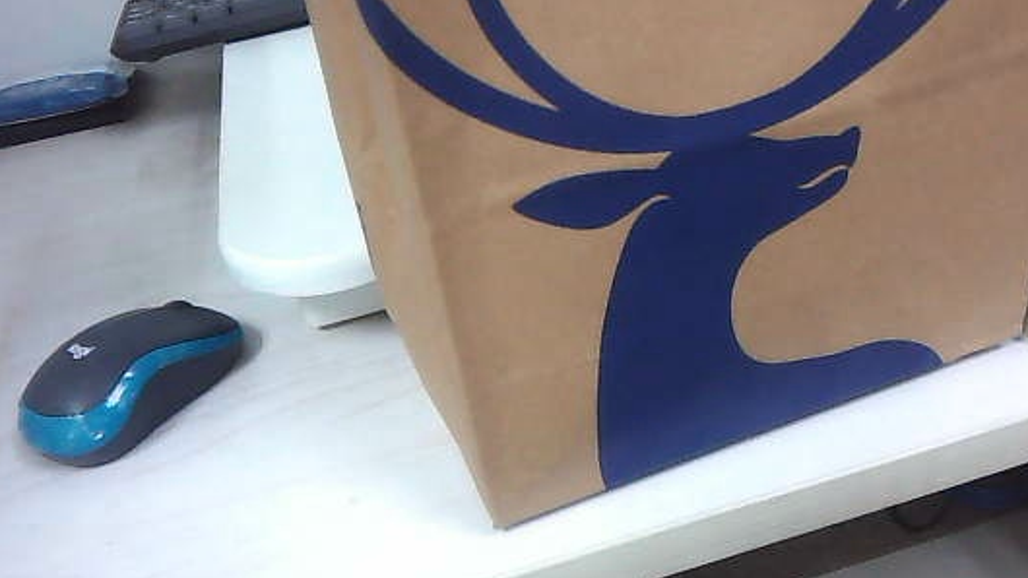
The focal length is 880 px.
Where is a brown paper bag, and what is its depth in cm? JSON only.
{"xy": [701, 146], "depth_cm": 23.7}
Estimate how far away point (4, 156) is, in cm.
64.2
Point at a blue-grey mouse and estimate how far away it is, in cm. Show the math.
Position in the image: (128, 379)
Opposite edges: (89, 325), (164, 422)
Size in pixels = sqrt((164 - 89)^2 + (422 - 325)^2) = 123 px
True size ≈ 5.0 cm
Distance = focal length * true size / size in pixels = 880 * 5.0 / 123 = 35.8 cm
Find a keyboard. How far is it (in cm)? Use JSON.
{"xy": [208, 8], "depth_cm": 61.4}
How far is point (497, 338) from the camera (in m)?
0.244
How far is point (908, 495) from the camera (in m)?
0.302
